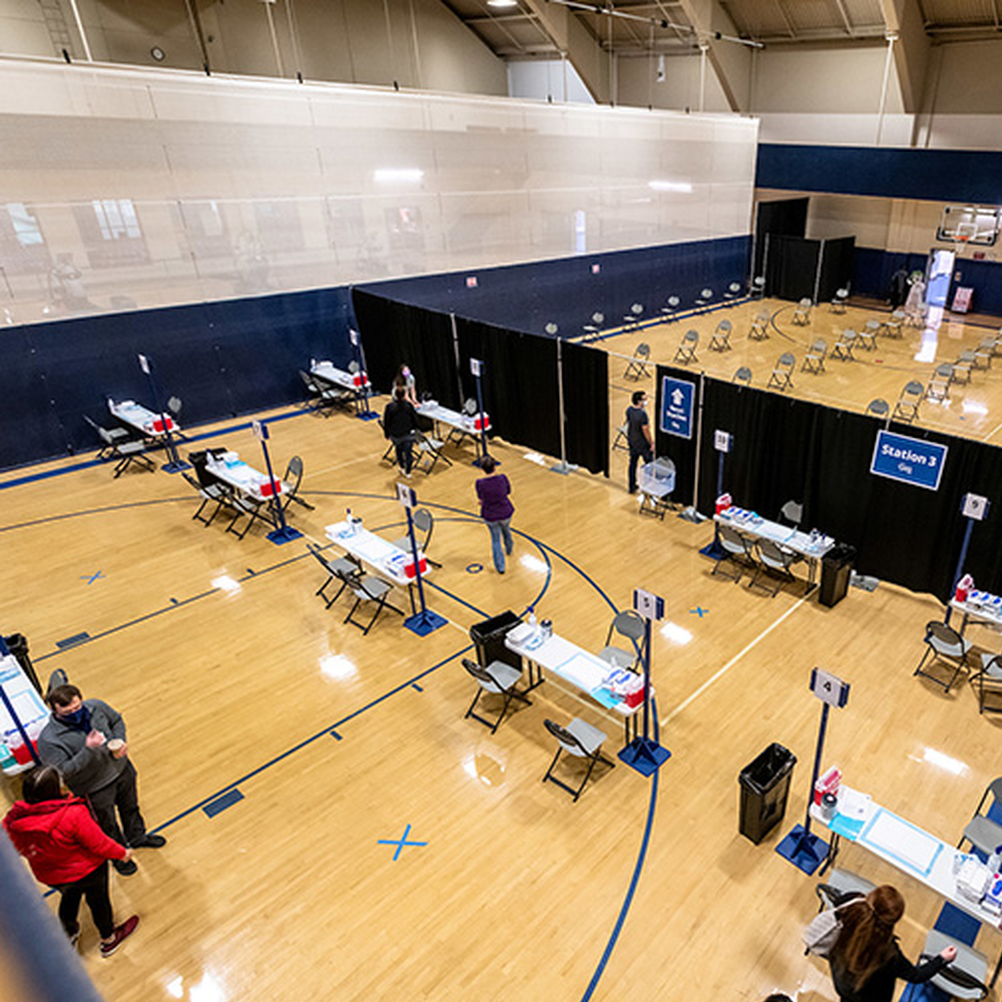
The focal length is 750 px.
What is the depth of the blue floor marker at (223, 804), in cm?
676.6
